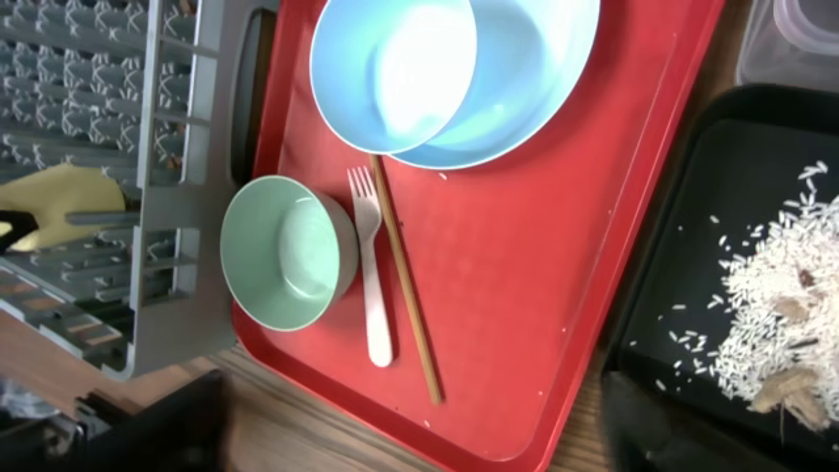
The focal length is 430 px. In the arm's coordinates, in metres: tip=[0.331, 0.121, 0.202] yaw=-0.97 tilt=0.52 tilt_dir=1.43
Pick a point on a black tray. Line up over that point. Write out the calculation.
Black tray: pixel (764, 133)
Going straight down, the gripper lands at: (538, 262)
Gap right in the image ≈ 0.119 m
Gap up in the image ≈ 0.080 m
Image right, in the arm's axes = (cos(yaw), sin(yaw)) = (cos(-0.97), sin(-0.97)) = (0.565, -0.825)
Image up, in the arm's axes = (-sin(yaw), cos(yaw)) = (0.825, 0.565)
Move = gap right × image right + gap up × image up = 0.119 × (0.565, -0.825) + 0.080 × (0.825, 0.565) = (0.133, -0.053) m
New position = tip + move = (0.331, 0.121) + (0.133, -0.053) = (0.464, 0.068) m
Length of the move = √(0.133² + (-0.053)²) = 0.143 m
Already lined up (within 0.02 m)? 0.143 ≥ 0.02, so no
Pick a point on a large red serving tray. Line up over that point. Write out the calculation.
Large red serving tray: pixel (519, 228)
Going straight down, the gripper lands at: (538, 262)
Gap right in the image ≈ -0.014 m
Gap up in the image ≈ 0.023 m
Image right, in the arm's axes = (cos(yaw), sin(yaw)) = (cos(-0.97), sin(-0.97)) = (0.565, -0.825)
Image up, in the arm's axes = (-sin(yaw), cos(yaw)) = (0.825, 0.565)
Move = gap right × image right + gap up × image up = -0.014 × (0.565, -0.825) + 0.023 × (0.825, 0.565) = (0.011, 0.025) m
New position = tip + move = (0.331, 0.121) + (0.011, 0.025) = (0.342, 0.146) m
Length of the move = √(0.011² + 0.025²) = 0.027 m
Already lined up (within 0.02 m)? 0.027 ≥ 0.02, so no
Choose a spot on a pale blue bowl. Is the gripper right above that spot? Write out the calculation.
Pale blue bowl: pixel (395, 46)
Going straight down, the gripper lands at: (538, 262)
Gap right in the image ≈ -0.106 m
Gap up in the image ≈ 0.155 m
Image right, in the arm's axes = (cos(yaw), sin(yaw)) = (cos(-0.97), sin(-0.97)) = (0.565, -0.825)
Image up, in the arm's axes = (-sin(yaw), cos(yaw)) = (0.825, 0.565)
Move = gap right × image right + gap up × image up = -0.106 × (0.565, -0.825) + 0.155 × (0.825, 0.565) = (0.068, 0.175) m
New position = tip + move = (0.331, 0.121) + (0.068, 0.175) = (0.399, 0.296) m
Length of the move = √(0.068² + 0.175²) = 0.188 m
Lined up (within 0.02 m)? 0.188 ≥ 0.02, so no
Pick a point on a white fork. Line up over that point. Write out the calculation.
White fork: pixel (365, 198)
Going straight down, the gripper lands at: (538, 262)
Gap right in the image ≈ -0.133 m
Gap up in the image ≈ 0.043 m
Image right, in the arm's axes = (cos(yaw), sin(yaw)) = (cos(-0.97), sin(-0.97)) = (0.565, -0.825)
Image up, in the arm's axes = (-sin(yaw), cos(yaw)) = (0.825, 0.565)
Move = gap right × image right + gap up × image up = -0.133 × (0.565, -0.825) + 0.043 × (0.825, 0.565) = (-0.040, 0.134) m
New position = tip + move = (0.331, 0.121) + (-0.040, 0.134) = (0.291, 0.255) m
Length of the move = √((-0.040)² + 0.134²) = 0.140 m
Already lined up (within 0.02 m)? 0.140 ≥ 0.02, so no
